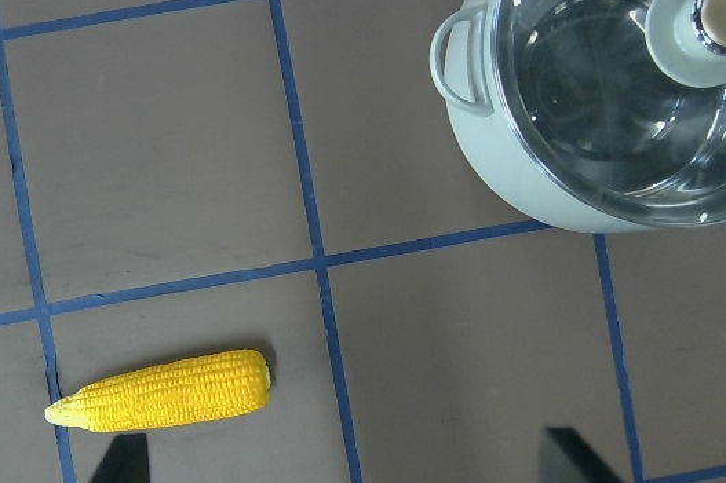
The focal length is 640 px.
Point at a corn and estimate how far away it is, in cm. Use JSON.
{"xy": [222, 385], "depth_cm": 49.8}
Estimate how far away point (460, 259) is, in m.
0.55
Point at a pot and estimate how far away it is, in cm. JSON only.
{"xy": [580, 69], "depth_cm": 49.0}
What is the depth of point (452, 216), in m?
0.55
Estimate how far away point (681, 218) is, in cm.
41.7
